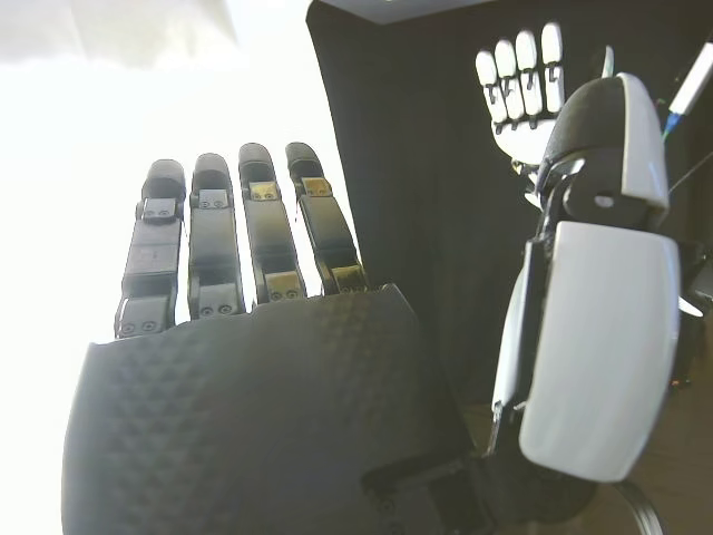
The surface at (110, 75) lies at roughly 345 mm from the camera.
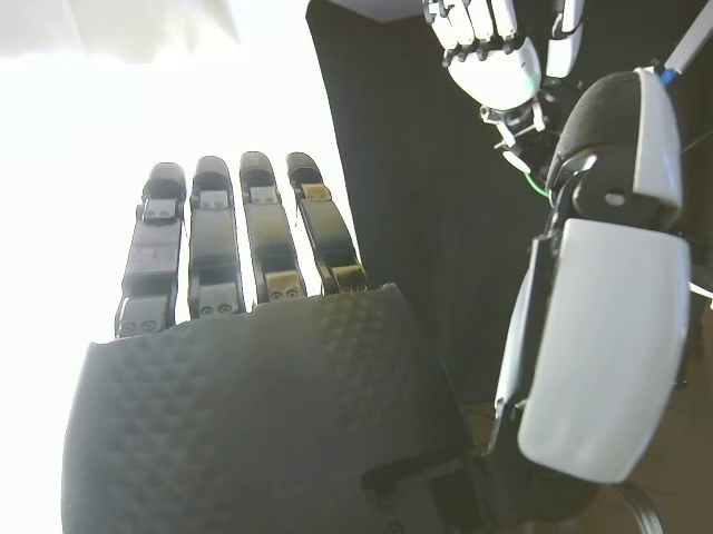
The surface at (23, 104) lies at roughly 294 mm from the camera.
